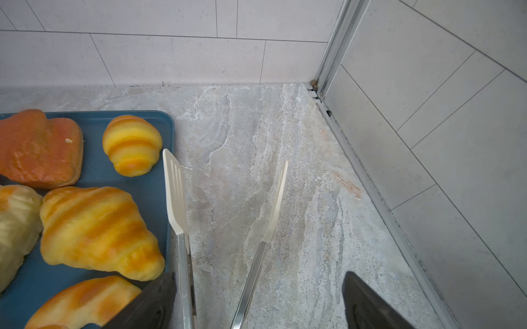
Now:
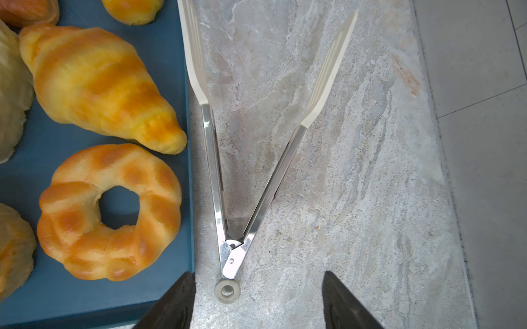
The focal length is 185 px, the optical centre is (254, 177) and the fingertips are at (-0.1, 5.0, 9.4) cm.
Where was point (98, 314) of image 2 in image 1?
out of view
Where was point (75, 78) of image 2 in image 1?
[77, 229]
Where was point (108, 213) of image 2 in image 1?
out of view
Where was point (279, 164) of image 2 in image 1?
[247, 280]
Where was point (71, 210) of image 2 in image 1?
out of view
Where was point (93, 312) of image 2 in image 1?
out of view
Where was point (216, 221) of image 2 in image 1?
out of view
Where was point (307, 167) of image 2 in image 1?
[278, 275]
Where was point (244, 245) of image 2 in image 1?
out of view
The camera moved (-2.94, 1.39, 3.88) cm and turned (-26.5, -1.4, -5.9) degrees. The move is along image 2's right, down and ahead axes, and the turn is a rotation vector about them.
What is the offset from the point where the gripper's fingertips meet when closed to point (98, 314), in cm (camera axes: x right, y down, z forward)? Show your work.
Same point in image 1: out of view, so can't triangulate
Depth by eye ≈ 16.3 cm
Right of the camera ≈ -13.8 cm
Down from the camera ≈ 11.4 cm
Offset = (right, down, depth) - fingertips = (-13.8, 11.4, 16.3) - (-0.1, 5.0, 9.4) = (-13.7, 6.4, 6.9) cm
Between the fingers? no
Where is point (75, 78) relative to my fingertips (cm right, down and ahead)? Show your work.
Same point in image 1: (77, 229)
Lens distortion: small, but non-square pixels can throw off triangulation
Depth by eye ≈ 13.2 cm
Right of the camera ≈ -12.8 cm
Down from the camera ≈ -6.7 cm
Offset = (right, down, depth) - fingertips = (-12.8, -6.7, 13.2) - (-0.1, 5.0, 9.4) = (-12.7, -11.7, 3.8) cm
Between the fingers? no
